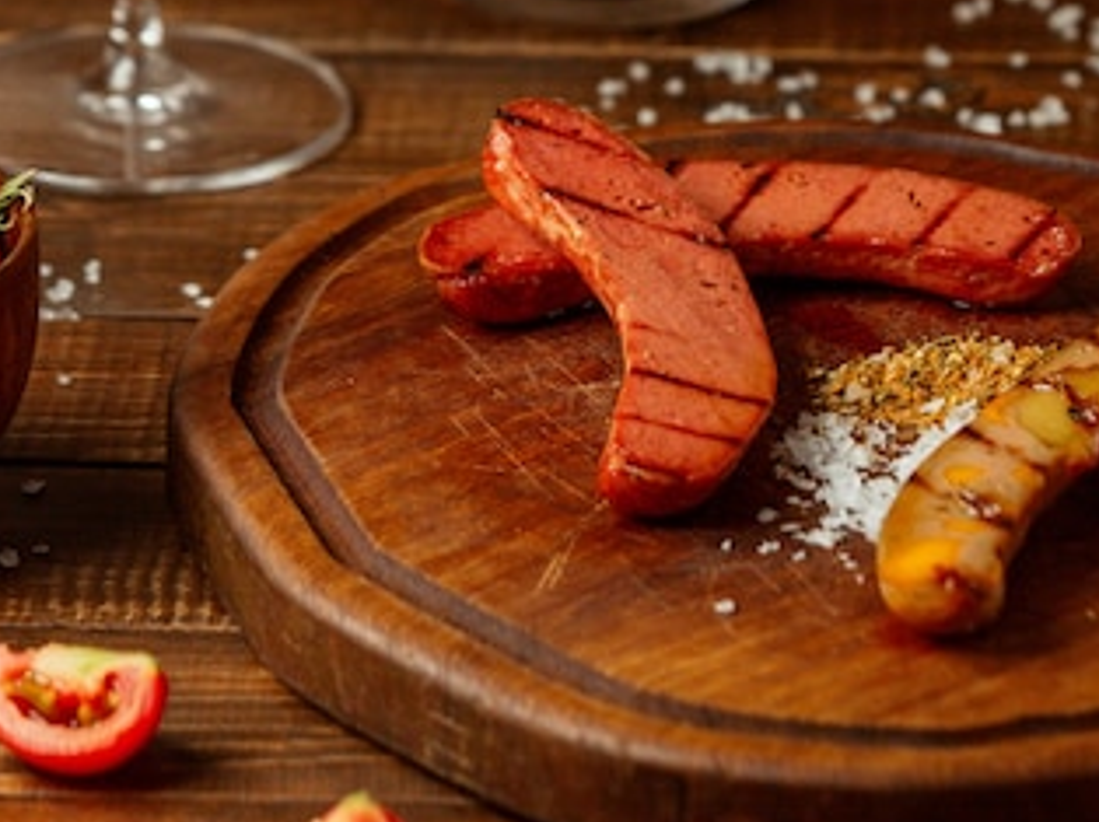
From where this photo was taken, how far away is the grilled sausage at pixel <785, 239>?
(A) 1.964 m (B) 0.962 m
B
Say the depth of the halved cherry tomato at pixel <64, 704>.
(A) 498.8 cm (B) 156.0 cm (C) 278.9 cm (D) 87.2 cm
D
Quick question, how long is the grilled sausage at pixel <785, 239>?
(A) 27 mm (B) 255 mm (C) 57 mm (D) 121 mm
D
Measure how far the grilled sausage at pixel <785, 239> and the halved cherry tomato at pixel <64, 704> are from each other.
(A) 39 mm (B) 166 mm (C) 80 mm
B
